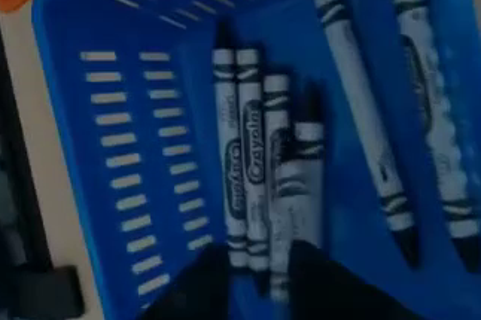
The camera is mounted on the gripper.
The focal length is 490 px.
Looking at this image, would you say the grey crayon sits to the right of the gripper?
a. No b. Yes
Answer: b
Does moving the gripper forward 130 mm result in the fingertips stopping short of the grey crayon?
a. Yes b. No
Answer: b
